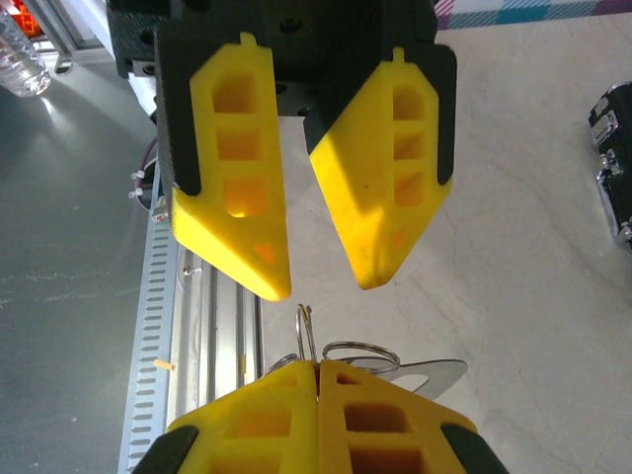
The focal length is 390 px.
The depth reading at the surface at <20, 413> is 38.1 centimeters.
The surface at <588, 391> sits 37.3 centimeters from the camera.
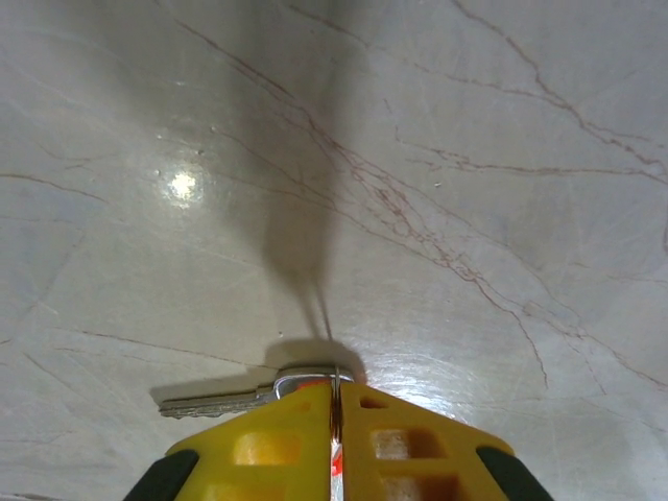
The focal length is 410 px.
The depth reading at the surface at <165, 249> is 7.9 centimeters.
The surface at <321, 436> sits 6.8 centimeters from the camera.
